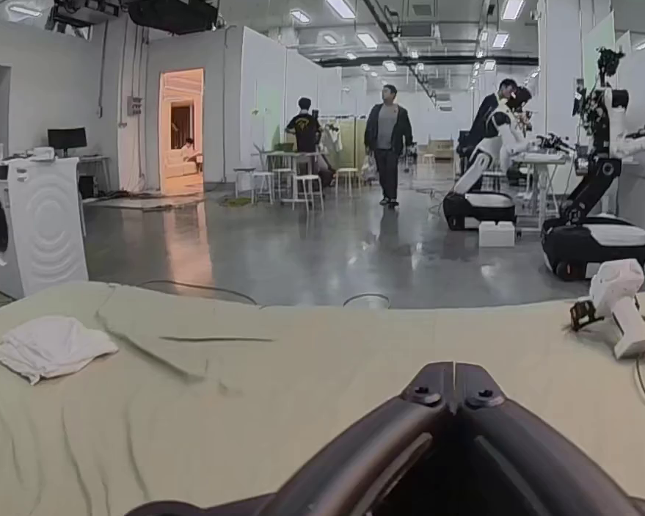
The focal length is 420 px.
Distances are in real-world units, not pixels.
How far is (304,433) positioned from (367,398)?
129 millimetres

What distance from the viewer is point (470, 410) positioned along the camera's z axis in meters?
0.08

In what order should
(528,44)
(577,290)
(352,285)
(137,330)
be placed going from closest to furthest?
(137,330) → (577,290) → (352,285) → (528,44)

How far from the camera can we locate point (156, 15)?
6.00 meters

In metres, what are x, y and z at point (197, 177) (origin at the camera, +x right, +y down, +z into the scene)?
(-2.351, -1.371, 7.506)

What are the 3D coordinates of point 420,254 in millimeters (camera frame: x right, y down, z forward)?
(765, -24, 3244)

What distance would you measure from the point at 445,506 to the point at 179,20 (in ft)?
25.75

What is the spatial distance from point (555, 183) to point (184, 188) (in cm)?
605.6

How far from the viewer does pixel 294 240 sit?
3986 millimetres

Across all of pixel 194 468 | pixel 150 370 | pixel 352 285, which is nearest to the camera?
pixel 194 468

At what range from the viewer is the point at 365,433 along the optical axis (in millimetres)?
82

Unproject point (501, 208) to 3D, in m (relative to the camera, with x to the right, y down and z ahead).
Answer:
(1.636, -0.441, 3.562)

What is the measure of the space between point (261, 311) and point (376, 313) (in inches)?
11.43

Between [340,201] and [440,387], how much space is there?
18.810ft

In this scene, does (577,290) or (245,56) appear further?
(245,56)

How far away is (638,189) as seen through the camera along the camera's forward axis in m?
2.95

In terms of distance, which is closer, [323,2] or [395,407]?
[395,407]

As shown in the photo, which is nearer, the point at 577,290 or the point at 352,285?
the point at 577,290

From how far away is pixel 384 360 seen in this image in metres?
0.79

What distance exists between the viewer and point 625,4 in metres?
4.44

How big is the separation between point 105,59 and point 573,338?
26.649ft

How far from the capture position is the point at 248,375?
30.38 inches

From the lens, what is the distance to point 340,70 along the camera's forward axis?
6800 millimetres
